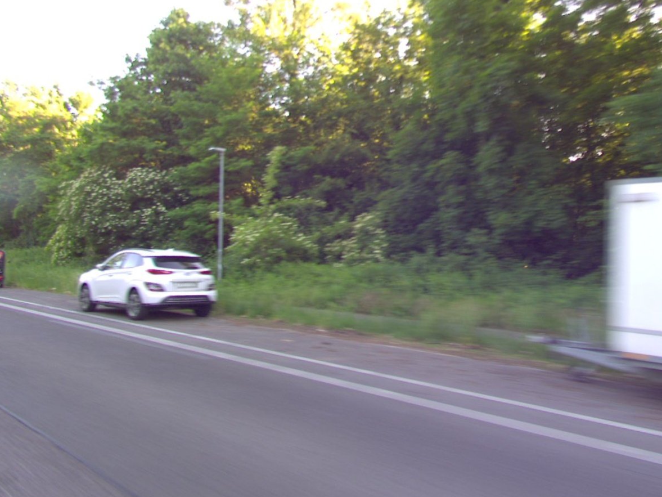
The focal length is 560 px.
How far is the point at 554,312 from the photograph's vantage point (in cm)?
1198

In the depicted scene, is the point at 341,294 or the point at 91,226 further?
the point at 91,226

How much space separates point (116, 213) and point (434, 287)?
19.0m

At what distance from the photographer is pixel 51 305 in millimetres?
17363

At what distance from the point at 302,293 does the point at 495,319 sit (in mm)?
7064

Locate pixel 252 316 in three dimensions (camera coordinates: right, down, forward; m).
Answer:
(-1.79, 1.54, 13.51)

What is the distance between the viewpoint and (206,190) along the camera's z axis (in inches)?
1068

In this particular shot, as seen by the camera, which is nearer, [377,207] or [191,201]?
[377,207]

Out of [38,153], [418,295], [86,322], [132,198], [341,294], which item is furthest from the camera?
[38,153]

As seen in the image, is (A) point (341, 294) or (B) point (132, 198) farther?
(B) point (132, 198)

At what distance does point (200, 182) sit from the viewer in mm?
27954

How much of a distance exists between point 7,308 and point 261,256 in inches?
323

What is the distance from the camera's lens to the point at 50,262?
38843mm

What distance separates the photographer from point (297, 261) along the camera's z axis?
23.0m

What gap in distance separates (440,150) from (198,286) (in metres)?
10.7

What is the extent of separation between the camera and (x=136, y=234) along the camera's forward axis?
28252 mm

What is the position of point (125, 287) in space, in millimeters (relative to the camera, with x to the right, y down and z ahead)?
(-4550, 841, 13312)

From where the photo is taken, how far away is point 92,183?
29240 millimetres

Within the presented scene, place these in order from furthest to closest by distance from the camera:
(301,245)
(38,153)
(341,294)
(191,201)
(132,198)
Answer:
1. (38,153)
2. (191,201)
3. (132,198)
4. (301,245)
5. (341,294)

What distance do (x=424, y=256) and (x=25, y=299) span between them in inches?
528

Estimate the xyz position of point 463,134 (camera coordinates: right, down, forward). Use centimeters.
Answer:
(470, -394, 1940)

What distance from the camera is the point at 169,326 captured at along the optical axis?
40.3 ft

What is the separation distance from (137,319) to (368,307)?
573 centimetres
